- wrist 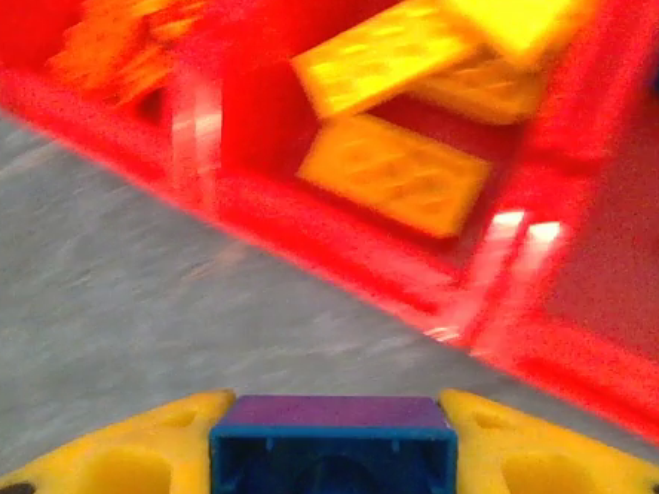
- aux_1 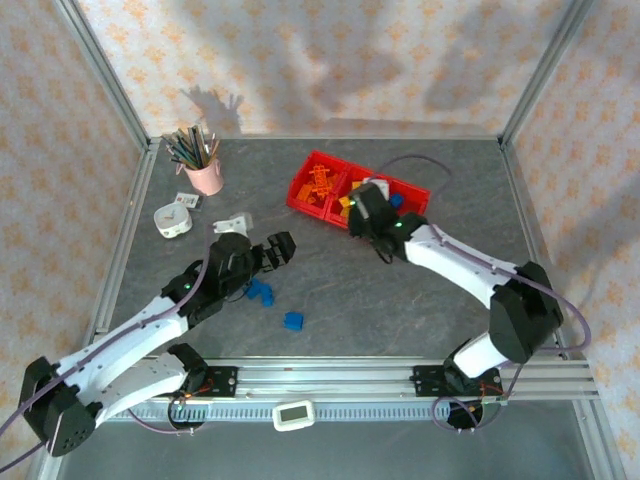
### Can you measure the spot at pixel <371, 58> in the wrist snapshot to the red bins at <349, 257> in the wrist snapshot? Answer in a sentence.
Going straight from the spot at pixel <371, 58> in the wrist snapshot to the red bins at <349, 257> in the wrist snapshot covers 8.0 cm.

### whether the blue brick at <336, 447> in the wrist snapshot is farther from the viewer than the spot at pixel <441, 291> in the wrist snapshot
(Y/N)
N.

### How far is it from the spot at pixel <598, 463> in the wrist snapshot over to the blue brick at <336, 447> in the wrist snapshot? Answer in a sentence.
The estimated distance from the blue brick at <336, 447> in the wrist snapshot to the spot at pixel <598, 463> in the wrist snapshot is 3.4 cm.

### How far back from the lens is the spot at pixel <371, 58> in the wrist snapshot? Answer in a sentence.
The range from the camera to the spot at pixel <371, 58> in the wrist snapshot is 22.4 cm.

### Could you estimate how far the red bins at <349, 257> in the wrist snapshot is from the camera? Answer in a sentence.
The camera's distance to the red bins at <349, 257> in the wrist snapshot comes out to 20.9 cm.

